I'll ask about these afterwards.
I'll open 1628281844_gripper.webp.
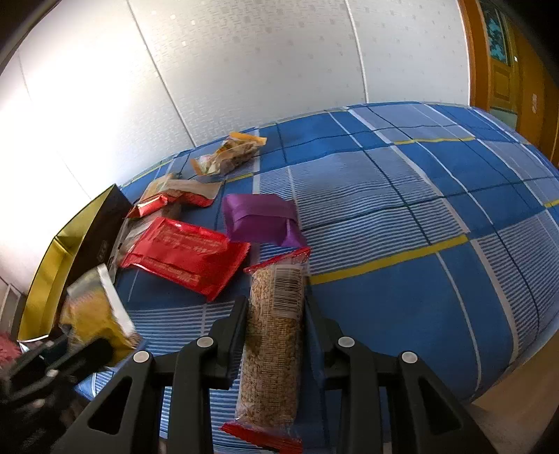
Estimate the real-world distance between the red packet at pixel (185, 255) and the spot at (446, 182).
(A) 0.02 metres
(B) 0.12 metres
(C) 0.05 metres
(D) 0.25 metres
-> D
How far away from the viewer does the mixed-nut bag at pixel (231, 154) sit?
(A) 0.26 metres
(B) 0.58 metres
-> A
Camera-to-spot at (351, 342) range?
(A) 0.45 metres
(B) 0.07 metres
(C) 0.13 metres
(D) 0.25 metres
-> B
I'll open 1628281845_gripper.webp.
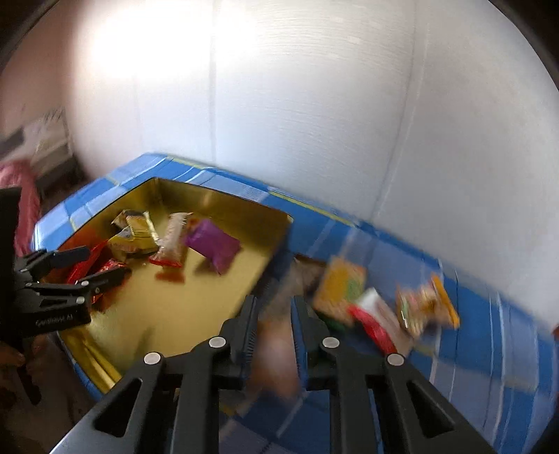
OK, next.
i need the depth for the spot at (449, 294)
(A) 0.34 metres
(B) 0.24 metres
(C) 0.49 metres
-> B
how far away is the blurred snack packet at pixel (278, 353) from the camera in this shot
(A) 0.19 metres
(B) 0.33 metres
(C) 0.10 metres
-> A
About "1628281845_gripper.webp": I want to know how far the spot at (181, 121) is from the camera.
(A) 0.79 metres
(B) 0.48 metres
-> B
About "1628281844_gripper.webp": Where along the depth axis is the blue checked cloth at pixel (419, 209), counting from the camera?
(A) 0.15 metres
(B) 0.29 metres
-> A
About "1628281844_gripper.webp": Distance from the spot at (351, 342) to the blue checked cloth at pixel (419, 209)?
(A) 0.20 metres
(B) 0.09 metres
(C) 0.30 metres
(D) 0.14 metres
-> D
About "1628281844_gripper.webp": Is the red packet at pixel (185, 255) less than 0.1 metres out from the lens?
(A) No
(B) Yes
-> A
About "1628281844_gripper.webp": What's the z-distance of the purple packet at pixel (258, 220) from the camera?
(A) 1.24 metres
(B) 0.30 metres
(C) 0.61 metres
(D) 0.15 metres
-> D
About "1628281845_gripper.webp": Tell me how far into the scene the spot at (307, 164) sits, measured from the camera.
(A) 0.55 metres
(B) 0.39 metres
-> B
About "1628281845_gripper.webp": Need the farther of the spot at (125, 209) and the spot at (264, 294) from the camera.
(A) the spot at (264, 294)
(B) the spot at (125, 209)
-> B
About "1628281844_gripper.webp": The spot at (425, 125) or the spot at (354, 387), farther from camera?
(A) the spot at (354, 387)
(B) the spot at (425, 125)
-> B
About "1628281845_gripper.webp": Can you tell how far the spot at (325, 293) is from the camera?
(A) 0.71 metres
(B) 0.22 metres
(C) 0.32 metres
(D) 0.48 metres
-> B
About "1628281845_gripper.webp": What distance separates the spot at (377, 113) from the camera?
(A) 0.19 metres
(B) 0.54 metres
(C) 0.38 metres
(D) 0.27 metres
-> D
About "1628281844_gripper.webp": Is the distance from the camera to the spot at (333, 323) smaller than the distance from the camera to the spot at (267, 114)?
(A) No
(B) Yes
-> B
